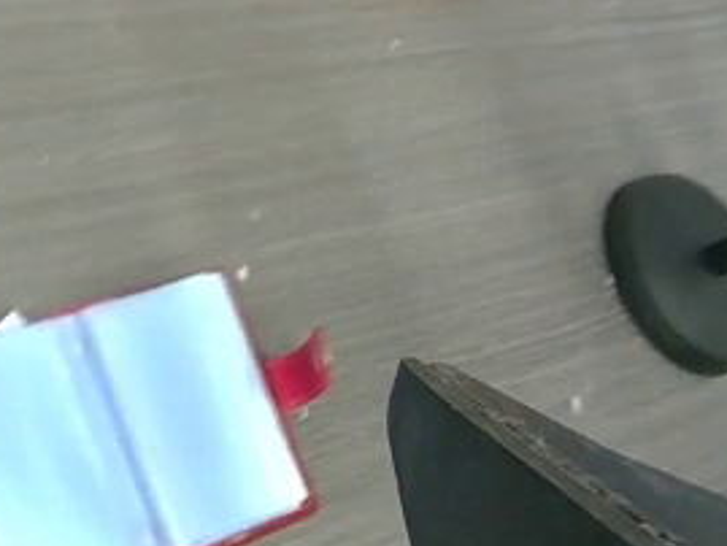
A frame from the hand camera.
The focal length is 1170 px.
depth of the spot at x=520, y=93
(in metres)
0.65 meters
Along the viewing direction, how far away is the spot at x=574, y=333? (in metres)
0.61 meters
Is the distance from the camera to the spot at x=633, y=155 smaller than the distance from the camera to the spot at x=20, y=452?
no
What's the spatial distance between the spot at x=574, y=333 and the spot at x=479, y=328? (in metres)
0.06 meters
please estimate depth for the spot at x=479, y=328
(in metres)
0.57 meters
